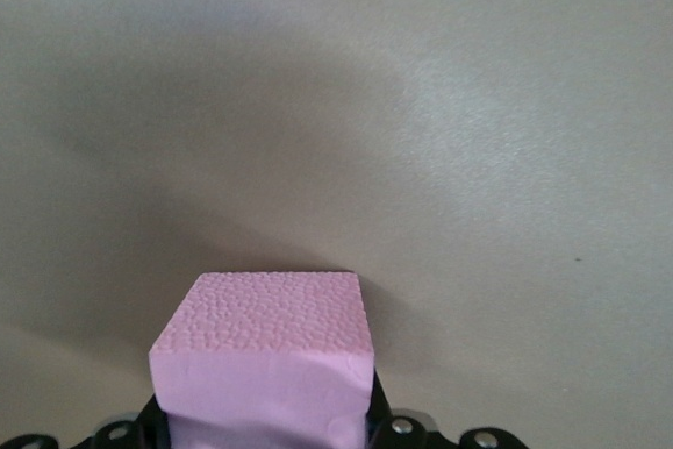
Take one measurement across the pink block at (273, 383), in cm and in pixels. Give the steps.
True size ≈ 5.7 cm
Opposite edges: (154, 383), (371, 383)
Size in pixels = 371 - 154 = 217 px
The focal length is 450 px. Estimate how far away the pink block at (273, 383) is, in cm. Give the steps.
Distance = focal length × true size / size in pixels = 450 × 5.7 / 217 = 11.8 cm
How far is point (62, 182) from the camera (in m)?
0.17
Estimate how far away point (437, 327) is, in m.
0.18
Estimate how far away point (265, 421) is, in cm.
12.1
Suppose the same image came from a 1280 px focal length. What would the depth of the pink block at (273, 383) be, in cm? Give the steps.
Distance = focal length × true size / size in pixels = 1280 × 5.7 / 217 = 33.6 cm
